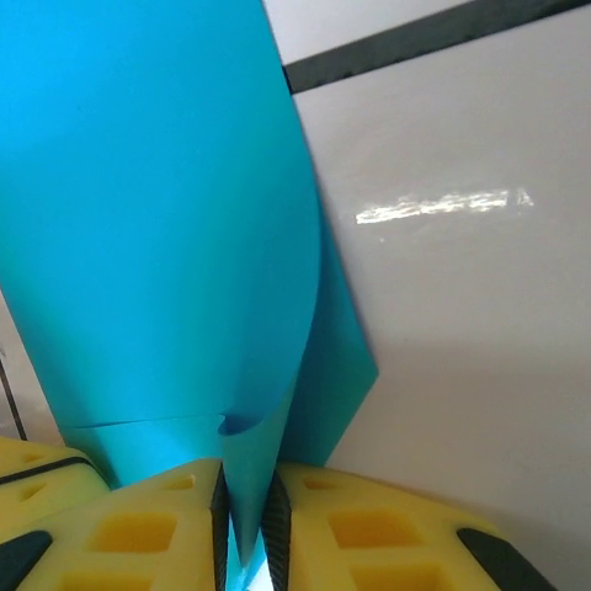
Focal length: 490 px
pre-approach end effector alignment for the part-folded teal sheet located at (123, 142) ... 23 millimetres left; 59 millimetres up
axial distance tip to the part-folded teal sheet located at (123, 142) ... 22 millimetres
